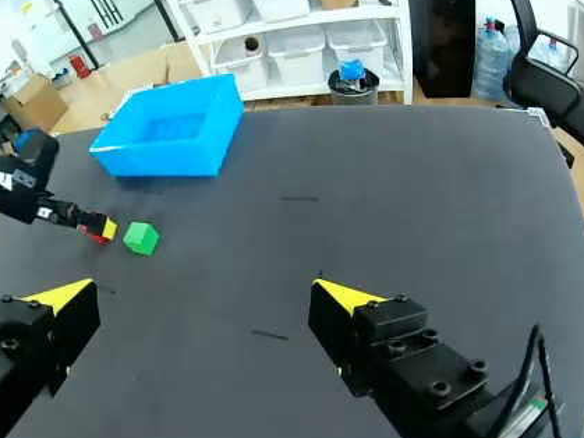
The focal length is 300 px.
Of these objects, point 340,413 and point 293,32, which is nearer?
point 340,413

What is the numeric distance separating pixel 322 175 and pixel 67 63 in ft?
16.055

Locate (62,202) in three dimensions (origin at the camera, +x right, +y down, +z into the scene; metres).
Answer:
(-0.246, -0.011, 0.249)

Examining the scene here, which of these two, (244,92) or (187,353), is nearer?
(187,353)

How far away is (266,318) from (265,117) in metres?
0.316

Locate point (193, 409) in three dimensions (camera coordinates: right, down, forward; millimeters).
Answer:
(-79, 185, 228)

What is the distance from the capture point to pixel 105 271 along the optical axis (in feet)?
1.099

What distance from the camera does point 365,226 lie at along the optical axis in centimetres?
31.4

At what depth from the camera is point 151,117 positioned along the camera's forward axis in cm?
51.2

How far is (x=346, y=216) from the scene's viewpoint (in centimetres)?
32.6

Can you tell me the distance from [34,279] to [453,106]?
726 mm

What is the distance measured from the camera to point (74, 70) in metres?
2.960

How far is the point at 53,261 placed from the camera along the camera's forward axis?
355mm

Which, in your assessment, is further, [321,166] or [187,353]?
[321,166]

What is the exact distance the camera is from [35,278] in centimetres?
33.9

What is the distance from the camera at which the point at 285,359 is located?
0.822 feet

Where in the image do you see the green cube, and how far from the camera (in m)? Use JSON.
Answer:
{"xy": [141, 236], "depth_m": 0.324}

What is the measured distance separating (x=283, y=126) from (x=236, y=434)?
1.325 ft

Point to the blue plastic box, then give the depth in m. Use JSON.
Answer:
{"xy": [170, 130], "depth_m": 0.487}
